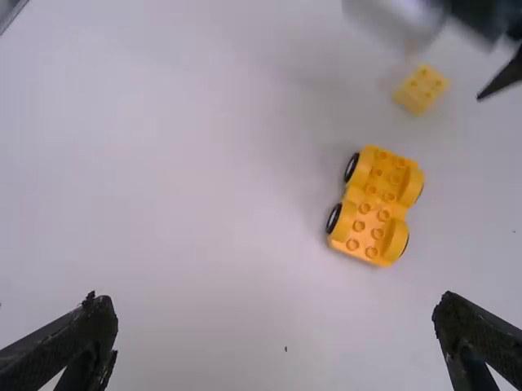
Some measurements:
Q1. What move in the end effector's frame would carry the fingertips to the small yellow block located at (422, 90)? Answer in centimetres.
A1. It's 13.9 cm to the right, 3.5 cm up and 22.9 cm forward.

